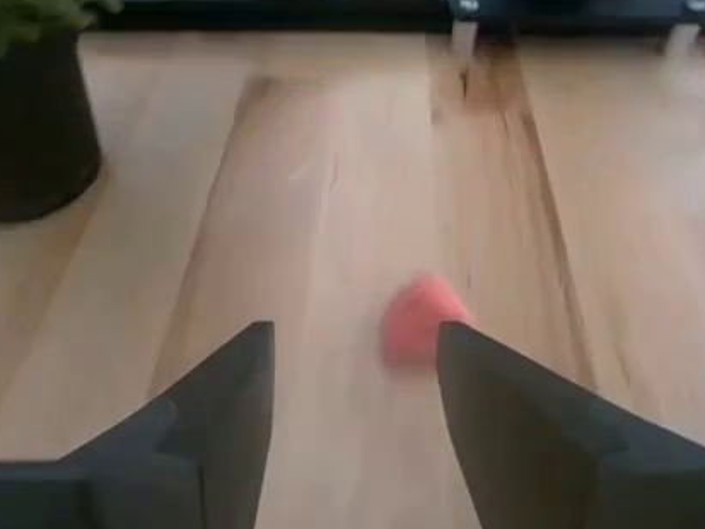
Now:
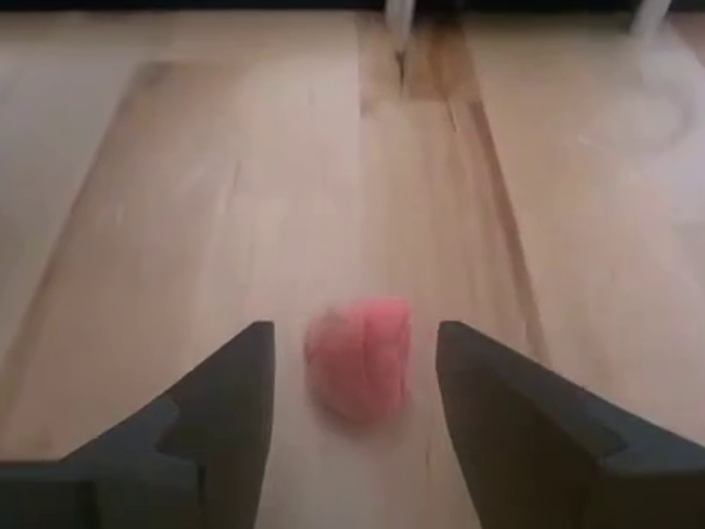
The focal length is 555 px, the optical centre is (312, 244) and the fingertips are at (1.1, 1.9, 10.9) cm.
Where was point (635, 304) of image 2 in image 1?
[654, 282]
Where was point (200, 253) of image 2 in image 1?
[310, 236]
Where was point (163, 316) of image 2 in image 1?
[285, 284]
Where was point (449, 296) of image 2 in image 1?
[502, 272]
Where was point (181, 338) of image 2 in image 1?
[300, 302]
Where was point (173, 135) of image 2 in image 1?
[282, 138]
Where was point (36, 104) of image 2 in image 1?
[171, 110]
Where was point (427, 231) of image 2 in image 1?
[486, 220]
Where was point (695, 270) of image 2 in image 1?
out of view
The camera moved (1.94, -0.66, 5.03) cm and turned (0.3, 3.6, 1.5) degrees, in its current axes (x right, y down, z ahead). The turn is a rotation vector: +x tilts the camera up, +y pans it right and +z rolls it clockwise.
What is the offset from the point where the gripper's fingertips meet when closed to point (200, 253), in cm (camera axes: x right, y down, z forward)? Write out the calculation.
In image 1: (310, 236)
Lens distortion: small
With the camera's turn undone = (310, 236) rotated by (-0.3, -3.6, -1.5) degrees = (275, 239)
Shift in x = 275 - 200 = 75 px
Pixels from centre = 275 - 312 = -37 px
Depth = (focal length · move right - pixels from centre · move ahead) / shift = (555 · 1.94 - (-37) · 5.03) / 75 = (1076.7 - (-186.11)) / 75 = 1262.81 / 75 = 16.8 cm
Right of the camera = (x - centre x) · depth / focal length = (200 - 312) · 16.8 / 555 = -3.4 cm
Down from the camera = (y - centre y) · depth / focal length = (253 - 244) · 16.8 / 555 = 0.3 cm
Offset = (right, down, depth) - fingertips = (-3.4, 0.3, 16.8) - (1.1, 1.9, 10.9) = (-4.5, -1.6, 5.9) cm
Between the fingers? no
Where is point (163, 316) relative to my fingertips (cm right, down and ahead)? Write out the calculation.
In image 1: (285, 284)
Lens distortion: small
With the camera's turn undone = (285, 284) rotated by (-0.3, -3.6, -1.5) degrees = (251, 288)
Shift in x = 251 - 163 = 88 px
Pixels from centre = 251 - 312 = -61 px
Depth = (focal length · move right - pixels from centre · move ahead) / shift = (555 · 1.94 - (-61) · 5.03) / 88 = (1076.7 - (-306.83)) / 88 = 1383.53 / 88 = 15.7 cm
Right of the camera = (x - centre x) · depth / focal length = (163 - 312) · 15.7 / 555 = -4.2 cm
Down from the camera = (y - centre y) · depth / focal length = (316 - 244) · 15.7 / 555 = 2.0 cm
Offset = (right, down, depth) - fingertips = (-4.2, 2.0, 15.7) - (1.1, 1.9, 10.9) = (-5.3, 0.1, 4.8) cm
Between the fingers? no
